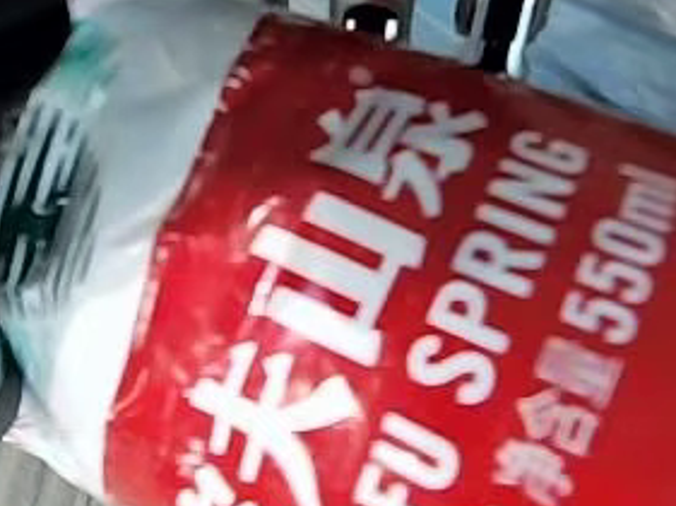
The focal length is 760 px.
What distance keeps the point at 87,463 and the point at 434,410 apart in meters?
0.049

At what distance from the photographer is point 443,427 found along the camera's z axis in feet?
0.267

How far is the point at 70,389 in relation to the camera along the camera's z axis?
0.315 ft

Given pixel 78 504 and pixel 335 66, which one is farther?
pixel 78 504

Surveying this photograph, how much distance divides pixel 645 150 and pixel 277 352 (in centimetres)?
4.8

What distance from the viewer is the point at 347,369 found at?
84 millimetres

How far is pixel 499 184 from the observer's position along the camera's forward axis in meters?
0.087

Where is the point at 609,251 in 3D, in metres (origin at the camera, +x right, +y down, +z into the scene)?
(0.027, 0.000, 0.083)

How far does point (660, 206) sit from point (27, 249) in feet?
0.247

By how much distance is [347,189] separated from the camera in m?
0.088

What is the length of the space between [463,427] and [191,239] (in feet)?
0.118

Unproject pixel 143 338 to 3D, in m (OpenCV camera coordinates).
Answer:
(-0.024, 0.010, 0.090)

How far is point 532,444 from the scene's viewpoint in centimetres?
8.0

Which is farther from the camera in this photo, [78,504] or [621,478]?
[78,504]

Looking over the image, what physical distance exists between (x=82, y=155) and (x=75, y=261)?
14 millimetres

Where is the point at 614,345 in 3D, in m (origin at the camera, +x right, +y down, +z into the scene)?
(0.027, 0.009, 0.080)

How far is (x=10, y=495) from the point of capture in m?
0.808

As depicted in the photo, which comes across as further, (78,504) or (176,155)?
(78,504)

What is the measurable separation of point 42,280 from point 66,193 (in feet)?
0.039

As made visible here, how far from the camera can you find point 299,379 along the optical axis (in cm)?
8.5

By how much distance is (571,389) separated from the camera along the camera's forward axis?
0.261ft
